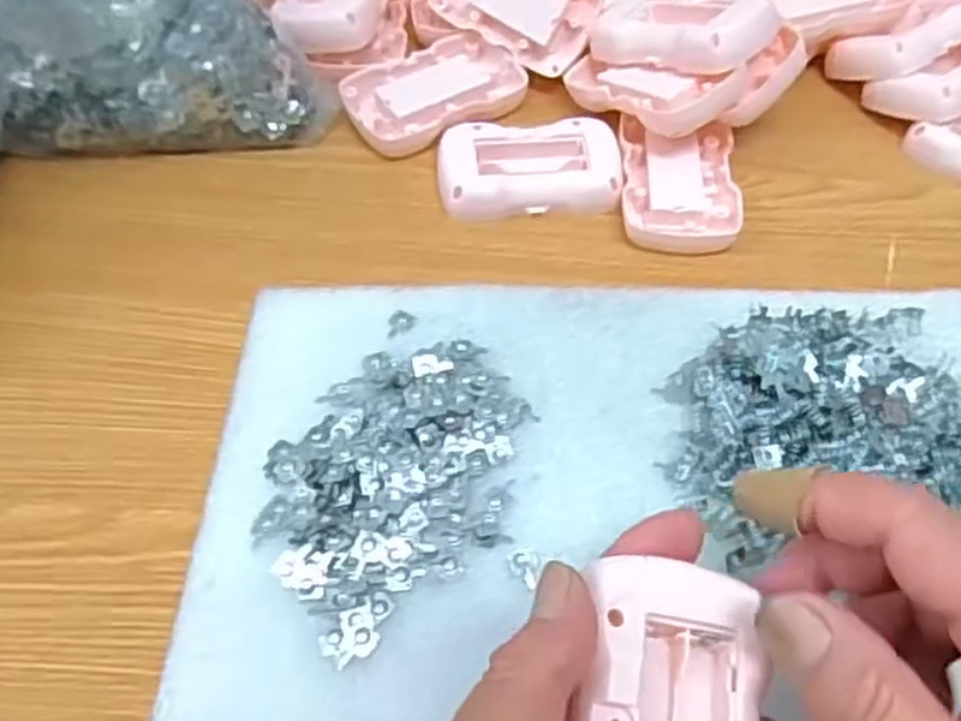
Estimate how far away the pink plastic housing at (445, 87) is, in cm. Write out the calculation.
Edges: (353, 124), (516, 60)
Real size ≈ 8.8 cm
Size in pixels = √((516 - 353)² + (124 - 60)²) = 175 px
Focal length ≈ 880 px
Distance = focal length × real size / size in pixels = 880 × 8.8 / 175 = 44.3 cm
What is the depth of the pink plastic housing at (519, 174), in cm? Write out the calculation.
Edges: (437, 174), (622, 164)
Real size ≈ 8.8 cm
Size in pixels = √((622 - 437)² + (174 - 164)²) = 185 px
Distance = focal length × real size / size in pixels = 880 × 8.8 / 185 = 41.9 cm
